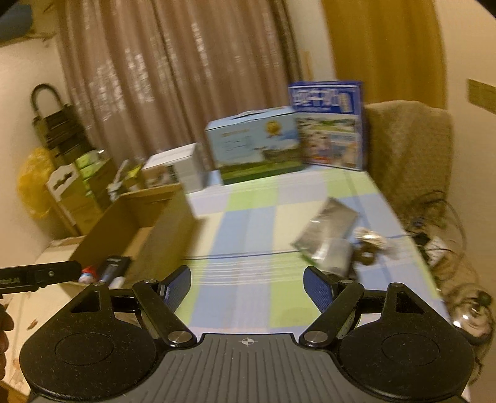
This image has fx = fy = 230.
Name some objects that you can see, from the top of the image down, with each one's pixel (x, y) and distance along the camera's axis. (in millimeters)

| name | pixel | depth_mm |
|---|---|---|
| brown curtain | [144, 78] | 1361 |
| blue white box | [329, 119] | 625 |
| blue green cardboard box | [250, 145] | 689 |
| fabric covered chair | [410, 153] | 685 |
| white box | [184, 164] | 717 |
| open cardboard box | [154, 227] | 419 |
| brown tape roll | [365, 254] | 413 |

